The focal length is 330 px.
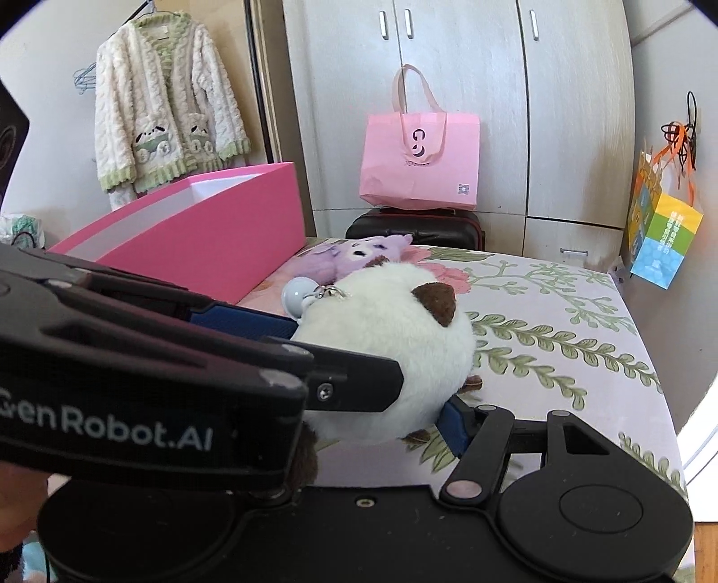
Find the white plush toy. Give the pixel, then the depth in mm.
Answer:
(404, 332), 106 mm

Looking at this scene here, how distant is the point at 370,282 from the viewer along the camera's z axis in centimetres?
12.2

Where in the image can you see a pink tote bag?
(420, 162)

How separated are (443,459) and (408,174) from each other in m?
0.790

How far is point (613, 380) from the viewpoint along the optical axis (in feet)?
0.604

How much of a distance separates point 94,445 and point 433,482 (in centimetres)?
15.2

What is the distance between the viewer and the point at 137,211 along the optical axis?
0.358m

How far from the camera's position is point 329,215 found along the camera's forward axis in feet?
3.607

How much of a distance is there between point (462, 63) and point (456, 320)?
937 millimetres

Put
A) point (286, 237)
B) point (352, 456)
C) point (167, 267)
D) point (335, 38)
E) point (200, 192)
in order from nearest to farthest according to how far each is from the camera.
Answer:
1. point (352, 456)
2. point (167, 267)
3. point (286, 237)
4. point (200, 192)
5. point (335, 38)

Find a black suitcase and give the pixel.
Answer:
(418, 229)

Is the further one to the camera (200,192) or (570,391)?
(200,192)

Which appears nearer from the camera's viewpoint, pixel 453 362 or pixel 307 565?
pixel 307 565

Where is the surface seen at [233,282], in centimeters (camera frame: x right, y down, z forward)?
(-12.6, -3.4, 30.6)

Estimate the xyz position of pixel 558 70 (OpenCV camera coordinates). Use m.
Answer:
(0.533, -0.678, 0.604)

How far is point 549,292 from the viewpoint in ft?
0.932

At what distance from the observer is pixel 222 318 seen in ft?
0.420

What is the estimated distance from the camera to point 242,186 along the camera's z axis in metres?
0.290

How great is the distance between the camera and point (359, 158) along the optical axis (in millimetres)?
951

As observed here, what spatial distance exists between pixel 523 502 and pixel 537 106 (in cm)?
99.9

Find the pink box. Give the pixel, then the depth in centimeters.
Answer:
(202, 238), 25.5 centimeters
